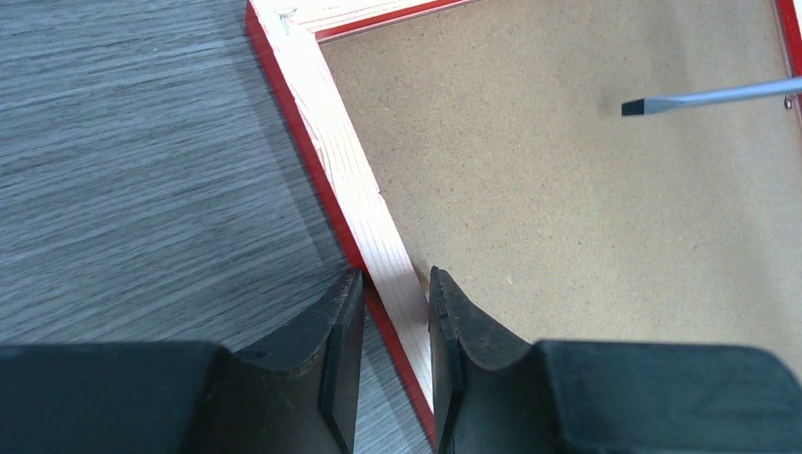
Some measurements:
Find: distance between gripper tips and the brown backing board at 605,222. ~112 mm
